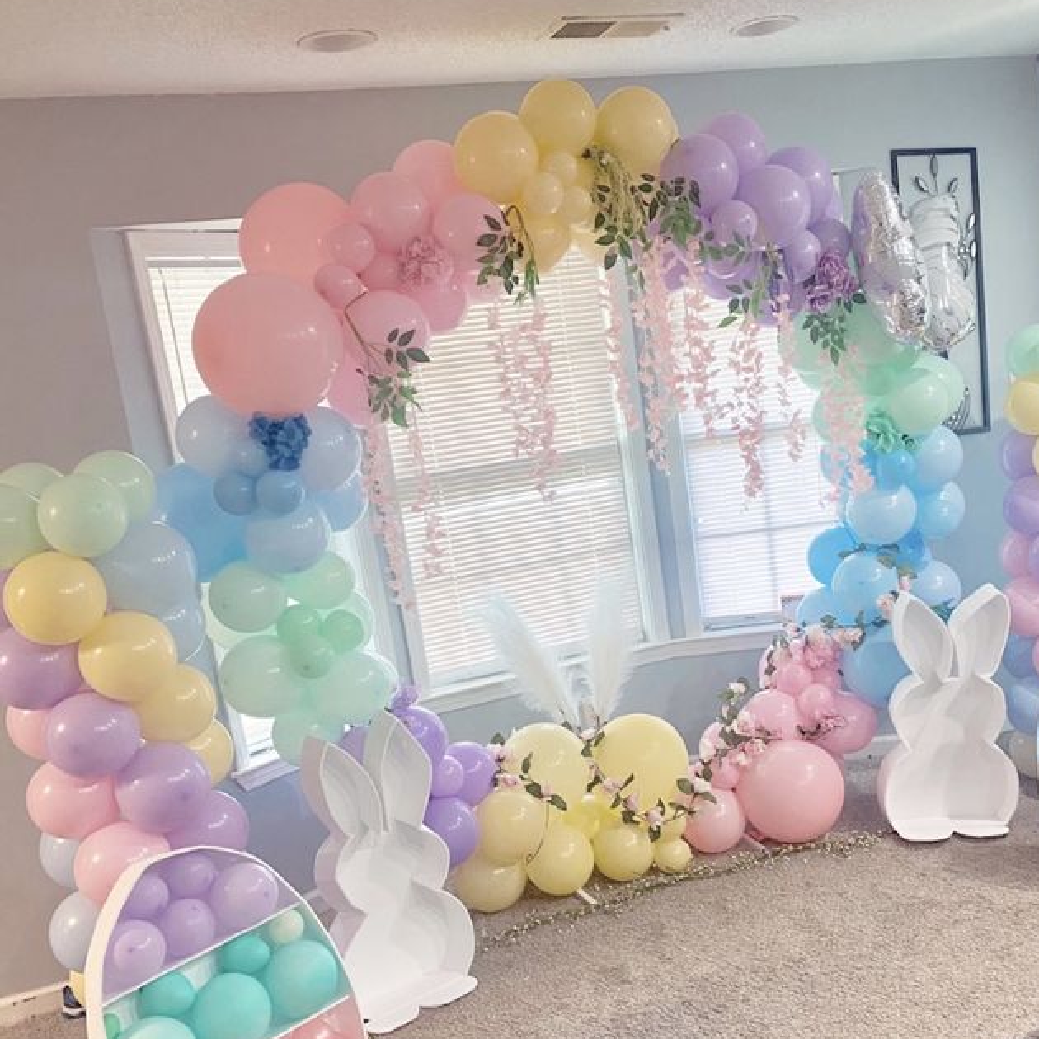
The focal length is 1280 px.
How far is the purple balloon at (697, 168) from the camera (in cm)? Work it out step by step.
Opposite edges: (673, 146), (734, 196)
Actual size ≈ 19.7 cm
Size in pixels = √((734 − 673)² + (196 − 146)²) = 79 px
Depth = focal length × actual size / size in pixels = 1280 × 19.7 / 79 = 319.2 cm
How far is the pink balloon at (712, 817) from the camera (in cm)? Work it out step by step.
Opposite edges: (714, 787), (714, 855)
Actual size ≈ 20.3 cm
Size in pixels = 855 − 787 = 68 px
Depth = focal length × actual size / size in pixels = 1280 × 20.3 / 68 = 382.1 cm
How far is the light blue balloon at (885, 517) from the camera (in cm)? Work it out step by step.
Opposite edges: (845, 515), (916, 515)
Actual size ≈ 21.0 cm
Size in pixels = 916 − 845 = 71 px
Depth = focal length × actual size / size in pixels = 1280 × 21.0 / 71 = 378.6 cm
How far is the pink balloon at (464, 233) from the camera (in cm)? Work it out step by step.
Opposite edges: (475, 195), (452, 258)
Actual size ≈ 15.4 cm
Size in pixels = √((475 − 452)² + (258 − 195)²) = 67 px
Depth = focal length × actual size / size in pixels = 1280 × 15.4 / 67 = 294.2 cm
